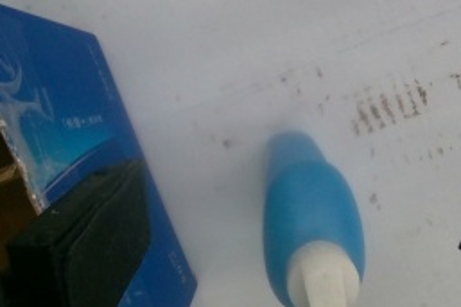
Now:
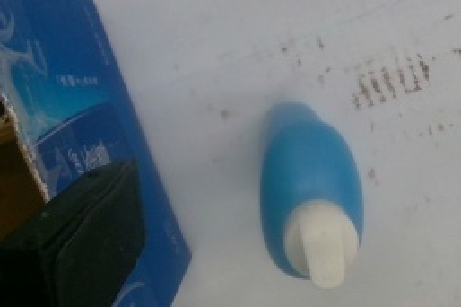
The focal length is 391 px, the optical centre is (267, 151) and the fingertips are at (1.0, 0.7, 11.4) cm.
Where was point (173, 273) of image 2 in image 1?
[179, 304]
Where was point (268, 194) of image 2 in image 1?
[270, 232]
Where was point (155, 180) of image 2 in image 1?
[160, 211]
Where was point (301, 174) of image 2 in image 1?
[302, 215]
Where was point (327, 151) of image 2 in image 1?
[327, 190]
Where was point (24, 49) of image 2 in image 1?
[31, 97]
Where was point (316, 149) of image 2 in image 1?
[316, 189]
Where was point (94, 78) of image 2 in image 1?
[98, 116]
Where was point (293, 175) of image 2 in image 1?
[294, 215]
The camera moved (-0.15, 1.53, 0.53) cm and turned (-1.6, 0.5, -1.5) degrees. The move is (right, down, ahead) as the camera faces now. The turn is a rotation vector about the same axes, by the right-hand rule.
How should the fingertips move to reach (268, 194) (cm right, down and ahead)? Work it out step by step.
In image 1: (270, 232)
Lens distortion: small
Corrected for the turn = (270, 232) rotated by (1.6, -0.5, 1.5) degrees = (265, 221)
Disparity in y = 221 - 194 = 27 px
Pixels from centre = 221 - 151 = 70 px
Depth = (focal length * move down - pixels from centre * move ahead) / disparity = (391 * 1.53 - 70 * 0.53) / 27 = (598.23 - 37.1) / 27 = 561.13 / 27 = 20.8 cm
Right of the camera = (x - centre x) * depth / focal length = (268 - 267) * 20.8 / 391 = 0.1 cm
Down from the camera = (y - centre y) * depth / focal length = (194 - 151) * 20.8 / 391 = 2.3 cm
From the fingertips = (right, down, depth) - fingertips = (0.1, 2.3, 20.8) - (1.0, 0.7, 11.4) = (-0.9, 1.6, 9.4) cm
Is that point where the fingertips would close? no
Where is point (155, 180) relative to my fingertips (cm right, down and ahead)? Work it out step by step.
In image 1: (160, 211)
Lens distortion: small
Corrected for the turn = (160, 211) rotated by (1.6, -0.5, 1.5) degrees = (155, 197)
Disparity in y = 197 - 180 = 17 px
Pixels from centre = 197 - 151 = 46 px
Depth = (focal length * move down - pixels from centre * move ahead) / disparity = (391 * 1.53 - 46 * 0.53) / 17 = (598.23 - 24.38) / 17 = 573.85 / 17 = 33.8 cm
Right of the camera = (x - centre x) * depth / focal length = (155 - 267) * 33.8 / 391 = -9.7 cm
Down from the camera = (y - centre y) * depth / focal length = (180 - 151) * 33.8 / 391 = 2.5 cm
From the fingertips = (right, down, depth) - fingertips = (-9.7, 2.5, 33.8) - (1.0, 0.7, 11.4) = (-10.7, 1.8, 22.4) cm
Is that point where the fingertips would close? no
